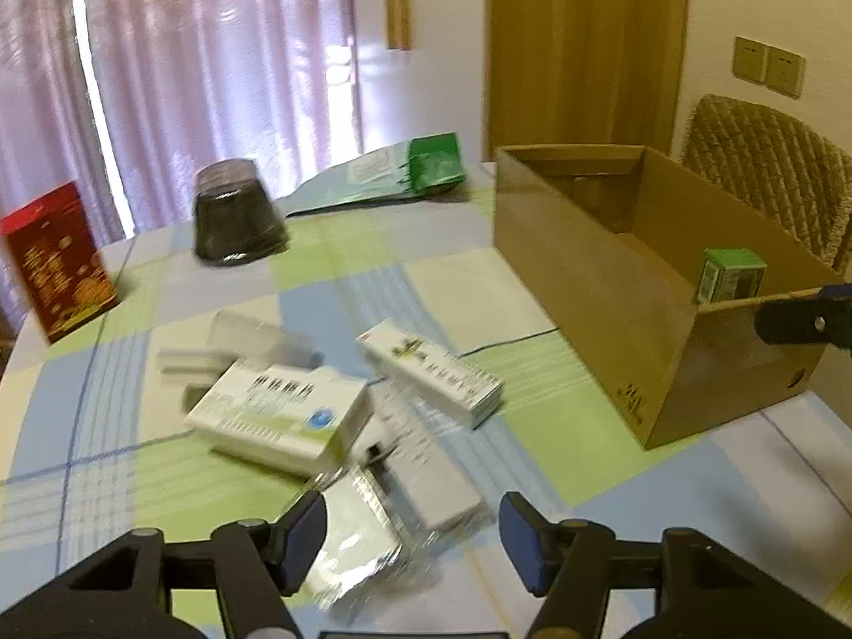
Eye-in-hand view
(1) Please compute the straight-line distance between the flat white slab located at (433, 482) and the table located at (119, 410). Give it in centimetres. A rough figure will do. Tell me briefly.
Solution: I get 29cm.
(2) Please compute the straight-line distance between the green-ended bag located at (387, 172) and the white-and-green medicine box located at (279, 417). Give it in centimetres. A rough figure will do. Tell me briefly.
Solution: I get 47cm.
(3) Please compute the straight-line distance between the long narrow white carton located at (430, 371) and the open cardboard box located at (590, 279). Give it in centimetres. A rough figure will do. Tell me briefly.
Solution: I get 15cm.
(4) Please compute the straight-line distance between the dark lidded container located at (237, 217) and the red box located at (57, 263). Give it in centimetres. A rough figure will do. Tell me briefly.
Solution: I get 23cm.
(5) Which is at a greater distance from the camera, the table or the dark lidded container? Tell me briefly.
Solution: I'd go with the dark lidded container.
